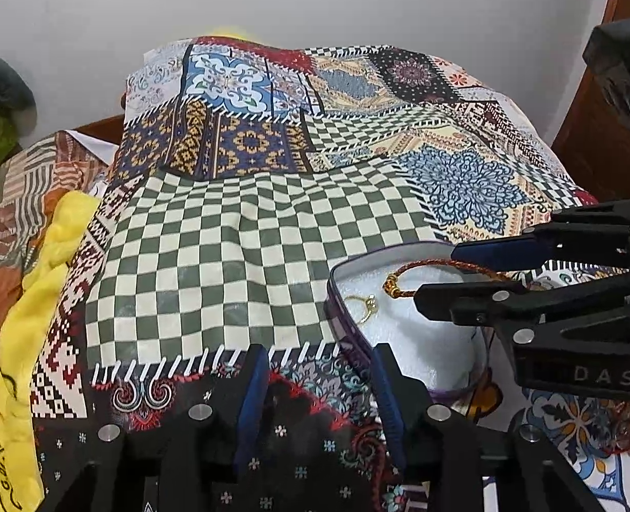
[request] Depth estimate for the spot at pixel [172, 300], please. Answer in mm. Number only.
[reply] 182
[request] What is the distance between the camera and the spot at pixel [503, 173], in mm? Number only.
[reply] 278
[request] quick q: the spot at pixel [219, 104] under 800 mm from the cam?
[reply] Yes.
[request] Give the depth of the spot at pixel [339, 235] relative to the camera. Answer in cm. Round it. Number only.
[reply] 23
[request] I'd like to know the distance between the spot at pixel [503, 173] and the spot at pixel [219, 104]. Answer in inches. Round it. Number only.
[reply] 14
